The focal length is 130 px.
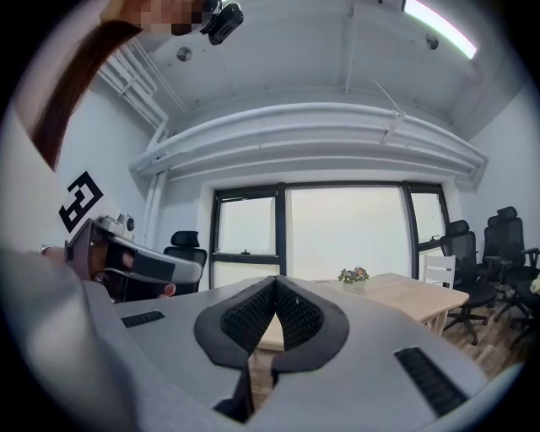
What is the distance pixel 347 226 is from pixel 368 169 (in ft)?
2.242

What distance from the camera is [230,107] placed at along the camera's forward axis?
154.5 centimetres

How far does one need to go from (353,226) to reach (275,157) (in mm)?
1198

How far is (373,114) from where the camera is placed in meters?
0.696

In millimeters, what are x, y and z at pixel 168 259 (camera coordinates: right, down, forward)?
(-107, 45, 103)

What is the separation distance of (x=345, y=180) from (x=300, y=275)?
49.63 inches

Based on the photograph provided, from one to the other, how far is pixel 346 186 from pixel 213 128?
157.1 cm

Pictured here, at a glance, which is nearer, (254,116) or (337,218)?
(254,116)

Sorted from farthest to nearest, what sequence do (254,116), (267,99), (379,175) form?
(267,99), (379,175), (254,116)

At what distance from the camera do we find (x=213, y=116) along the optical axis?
5.117ft

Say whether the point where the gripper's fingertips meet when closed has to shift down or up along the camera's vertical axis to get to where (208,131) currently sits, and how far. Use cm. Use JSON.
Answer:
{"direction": "up", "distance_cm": 78.3}

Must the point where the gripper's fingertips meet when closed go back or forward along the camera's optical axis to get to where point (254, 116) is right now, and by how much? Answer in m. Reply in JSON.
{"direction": "forward", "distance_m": 0.726}

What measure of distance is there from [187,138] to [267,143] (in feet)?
2.539

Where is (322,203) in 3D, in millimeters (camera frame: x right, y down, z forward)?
(582, -135, 1487)

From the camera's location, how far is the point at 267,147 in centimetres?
122.8

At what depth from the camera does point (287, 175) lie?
4.445 feet

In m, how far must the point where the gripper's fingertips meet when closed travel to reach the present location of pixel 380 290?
0.960

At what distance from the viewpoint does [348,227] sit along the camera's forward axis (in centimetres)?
137.2

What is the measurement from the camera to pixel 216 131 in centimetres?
92.5

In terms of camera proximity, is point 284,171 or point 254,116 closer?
point 254,116

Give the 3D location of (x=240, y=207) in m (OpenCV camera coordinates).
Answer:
(-0.451, -0.101, 1.620)

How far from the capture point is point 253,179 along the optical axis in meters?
1.433

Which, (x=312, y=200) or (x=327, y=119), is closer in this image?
(x=327, y=119)

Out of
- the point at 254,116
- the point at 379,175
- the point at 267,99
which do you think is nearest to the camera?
the point at 254,116

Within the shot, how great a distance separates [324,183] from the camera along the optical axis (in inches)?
57.95

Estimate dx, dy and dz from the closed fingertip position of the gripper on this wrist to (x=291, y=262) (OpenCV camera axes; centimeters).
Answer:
(20.0, 50.0, 130.2)

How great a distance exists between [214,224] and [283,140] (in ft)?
4.273
